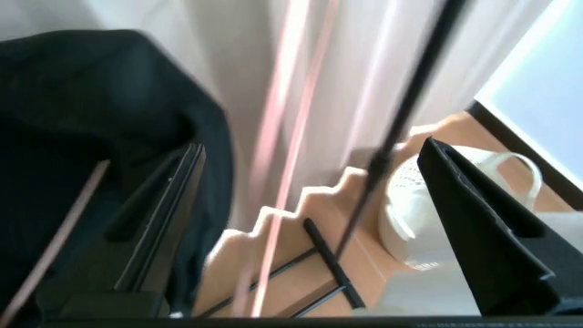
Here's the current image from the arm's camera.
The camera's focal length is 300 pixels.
**Question:** distance camera pixel column 484, row 93
Answer in centimeters. A rough figure will do. Spell it out.
**Answer:** one hundred thirty-five centimetres

**Question:** distance camera pixel column 266, row 217
Answer in centimeters. A rough figure will do. Spell it out.
**Answer:** one hundred thirty-one centimetres

**Question:** distance camera pixel column 429, row 207
Answer in centimeters. A rough figure will do. Spell it out.
**Answer:** one hundred twenty-six centimetres

**Question:** distance camera pixel column 260, row 152
Answer in centimeters. A rough figure will do. Spell it out.
**Answer:** eighty-seven centimetres

**Question:** distance camera pixel column 268, row 298
Answer in centimeters. A rough figure will do. Spell it out.
**Answer:** one hundred fourteen centimetres

